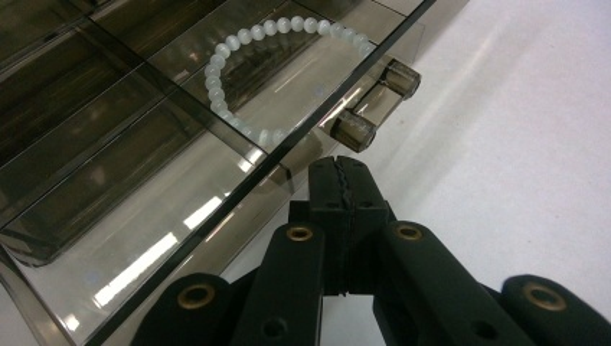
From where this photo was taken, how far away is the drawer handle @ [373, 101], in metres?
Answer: 0.098 metres
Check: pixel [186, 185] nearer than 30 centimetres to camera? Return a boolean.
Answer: true
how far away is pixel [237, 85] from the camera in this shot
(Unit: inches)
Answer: 6.5 inches
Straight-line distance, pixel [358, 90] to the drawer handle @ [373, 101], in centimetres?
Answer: 0.6 centimetres
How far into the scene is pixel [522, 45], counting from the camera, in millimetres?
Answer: 165 millimetres
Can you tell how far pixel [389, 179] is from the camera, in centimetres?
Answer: 13.6 centimetres
